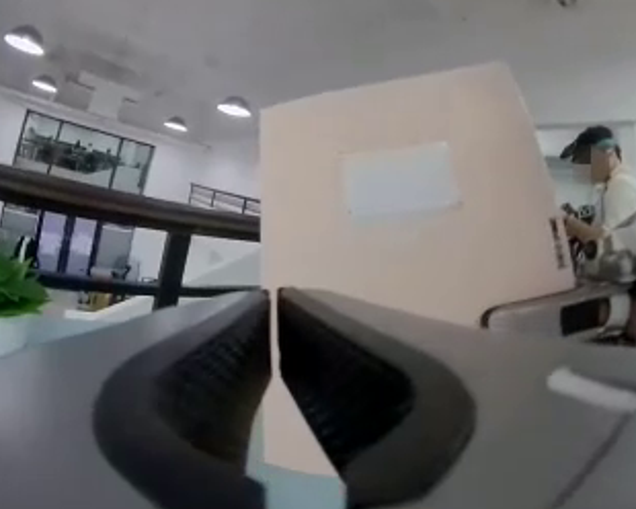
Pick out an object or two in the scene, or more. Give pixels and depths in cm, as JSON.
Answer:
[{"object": "folder", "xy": [399, 196], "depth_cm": 25.7}]

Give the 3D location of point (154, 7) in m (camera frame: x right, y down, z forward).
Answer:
(-2.044, -3.026, 2.667)

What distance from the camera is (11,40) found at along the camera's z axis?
178.1cm

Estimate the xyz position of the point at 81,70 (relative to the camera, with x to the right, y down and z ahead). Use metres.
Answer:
(-4.417, -3.125, 3.944)

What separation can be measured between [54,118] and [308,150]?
7.196 m

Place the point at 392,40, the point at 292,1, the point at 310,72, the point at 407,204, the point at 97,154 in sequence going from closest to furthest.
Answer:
the point at 407,204, the point at 292,1, the point at 392,40, the point at 310,72, the point at 97,154

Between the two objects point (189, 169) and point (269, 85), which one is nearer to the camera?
point (269, 85)

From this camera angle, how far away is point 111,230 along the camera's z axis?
614.1cm

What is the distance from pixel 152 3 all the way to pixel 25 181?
153.16 inches

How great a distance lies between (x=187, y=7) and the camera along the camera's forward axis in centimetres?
273.0

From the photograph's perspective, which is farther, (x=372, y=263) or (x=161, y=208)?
(x=161, y=208)

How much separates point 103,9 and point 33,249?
16.507ft

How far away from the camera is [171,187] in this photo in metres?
6.076

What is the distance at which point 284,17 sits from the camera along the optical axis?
302.8 cm

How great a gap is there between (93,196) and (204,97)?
18.266 ft

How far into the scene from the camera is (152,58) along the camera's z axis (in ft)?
12.474

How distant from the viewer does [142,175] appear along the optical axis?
5.876m

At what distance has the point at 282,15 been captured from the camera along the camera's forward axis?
2.985 metres
